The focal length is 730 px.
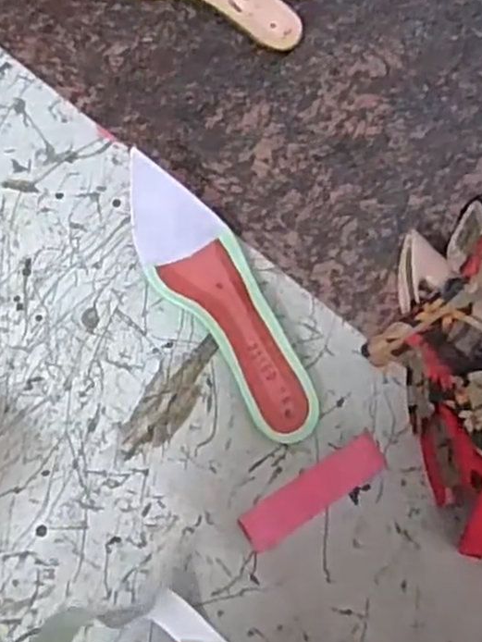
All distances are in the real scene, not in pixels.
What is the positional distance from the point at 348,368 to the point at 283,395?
61mm

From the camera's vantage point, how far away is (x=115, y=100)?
637 millimetres

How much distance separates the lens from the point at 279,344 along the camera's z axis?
1.880 feet

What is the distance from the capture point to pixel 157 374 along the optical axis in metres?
0.571

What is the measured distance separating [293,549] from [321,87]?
396 mm

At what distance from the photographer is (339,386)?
0.584 m

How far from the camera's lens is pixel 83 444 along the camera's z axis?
1.800 ft

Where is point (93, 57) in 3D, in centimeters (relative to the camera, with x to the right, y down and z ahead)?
(-13.6, -24.4, 64.9)

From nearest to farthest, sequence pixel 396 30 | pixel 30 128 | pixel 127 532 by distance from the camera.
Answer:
pixel 127 532 < pixel 30 128 < pixel 396 30

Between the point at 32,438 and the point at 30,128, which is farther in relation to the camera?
the point at 30,128

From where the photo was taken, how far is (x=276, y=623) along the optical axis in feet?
1.743

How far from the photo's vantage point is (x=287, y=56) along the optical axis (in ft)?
2.197

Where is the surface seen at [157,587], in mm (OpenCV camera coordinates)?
(-59, 184, 526)

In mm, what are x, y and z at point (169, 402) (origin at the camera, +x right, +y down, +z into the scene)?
(-55, 62, 566)

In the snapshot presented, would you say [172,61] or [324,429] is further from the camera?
[172,61]

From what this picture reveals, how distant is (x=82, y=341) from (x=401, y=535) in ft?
0.903

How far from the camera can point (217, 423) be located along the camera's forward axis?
566 millimetres

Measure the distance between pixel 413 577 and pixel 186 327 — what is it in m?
0.242

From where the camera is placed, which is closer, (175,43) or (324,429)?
(324,429)

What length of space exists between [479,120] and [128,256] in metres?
0.343

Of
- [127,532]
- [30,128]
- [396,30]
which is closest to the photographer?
[127,532]

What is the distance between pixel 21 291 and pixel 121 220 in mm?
101

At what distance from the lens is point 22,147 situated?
0.615 metres
